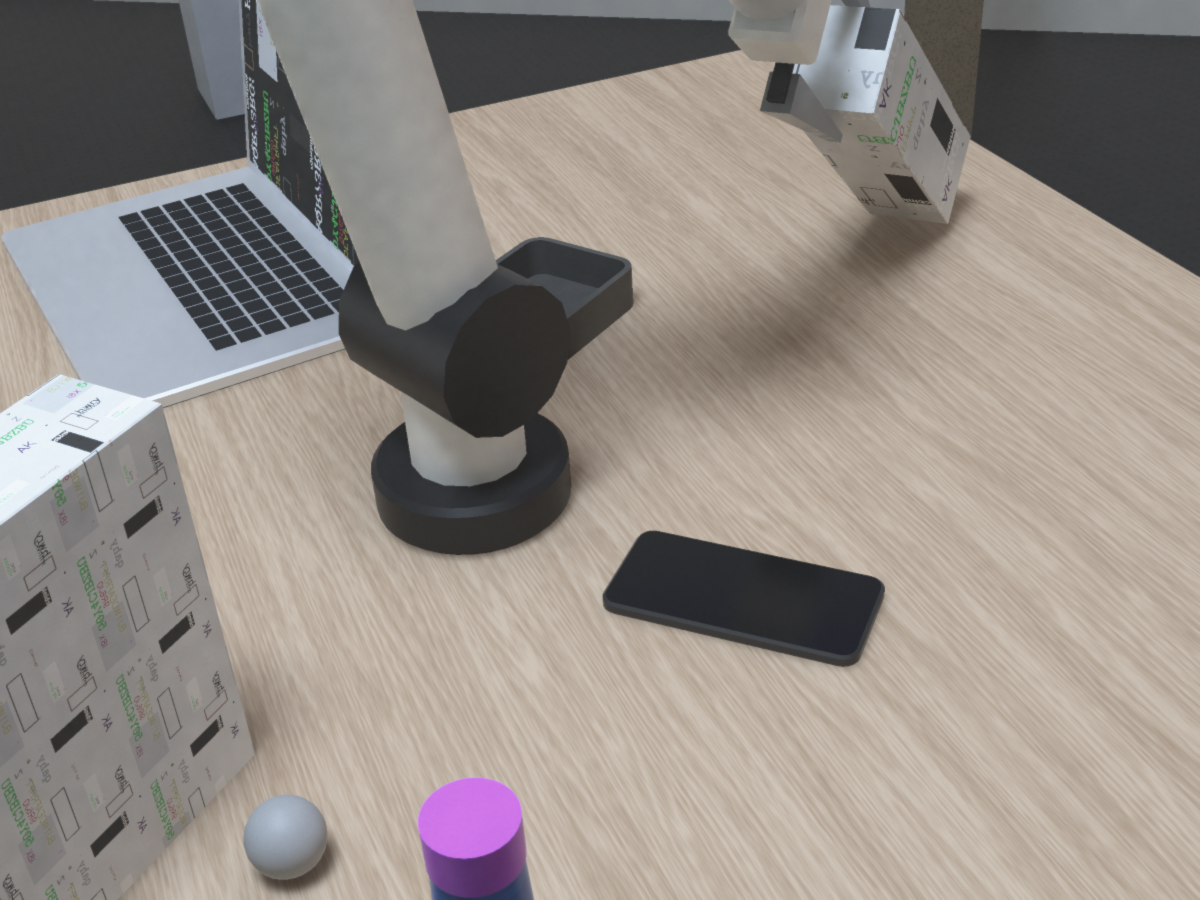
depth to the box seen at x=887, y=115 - 1.022 metres.
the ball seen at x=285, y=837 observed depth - 0.687 metres.
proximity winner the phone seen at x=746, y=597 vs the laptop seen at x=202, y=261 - The phone.
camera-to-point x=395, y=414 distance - 1.029 metres.
